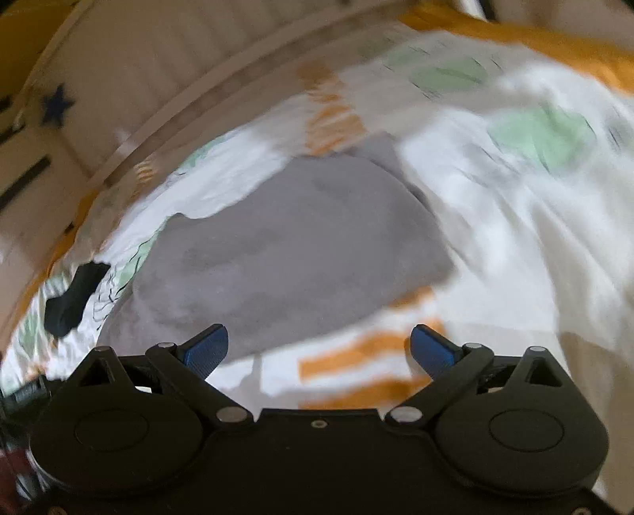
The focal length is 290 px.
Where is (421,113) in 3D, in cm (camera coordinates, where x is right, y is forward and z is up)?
(12.4, 31.6, 18.2)

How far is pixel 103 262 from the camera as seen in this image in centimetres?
65.3

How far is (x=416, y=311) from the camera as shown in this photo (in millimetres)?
157

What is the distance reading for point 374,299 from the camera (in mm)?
179

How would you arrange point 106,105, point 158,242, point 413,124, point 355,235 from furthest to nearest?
point 106,105 → point 158,242 → point 413,124 → point 355,235

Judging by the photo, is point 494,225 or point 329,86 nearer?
point 494,225

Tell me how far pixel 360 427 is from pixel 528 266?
0.140m

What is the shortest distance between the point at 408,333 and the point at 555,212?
123 millimetres

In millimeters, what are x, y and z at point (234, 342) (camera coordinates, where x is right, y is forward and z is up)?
(-66, 214, -61)

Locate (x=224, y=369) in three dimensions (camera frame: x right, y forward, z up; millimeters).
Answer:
(-71, 201, -80)

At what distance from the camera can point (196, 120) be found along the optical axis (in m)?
1.067

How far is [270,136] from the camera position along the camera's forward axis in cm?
57.2

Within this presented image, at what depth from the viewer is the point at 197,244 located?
321mm

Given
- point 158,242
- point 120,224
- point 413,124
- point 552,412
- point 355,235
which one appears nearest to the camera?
point 552,412

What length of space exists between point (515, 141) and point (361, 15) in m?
1.008

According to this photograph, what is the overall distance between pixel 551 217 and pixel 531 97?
0.224m

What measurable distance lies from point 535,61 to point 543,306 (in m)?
0.401

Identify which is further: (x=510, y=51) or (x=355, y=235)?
(x=510, y=51)

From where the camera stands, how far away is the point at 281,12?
0.802 m

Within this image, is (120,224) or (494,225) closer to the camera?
(494,225)

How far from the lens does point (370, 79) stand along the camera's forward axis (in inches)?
21.67

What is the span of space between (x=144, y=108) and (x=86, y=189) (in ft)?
1.834

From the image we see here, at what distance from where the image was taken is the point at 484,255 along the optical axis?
160mm
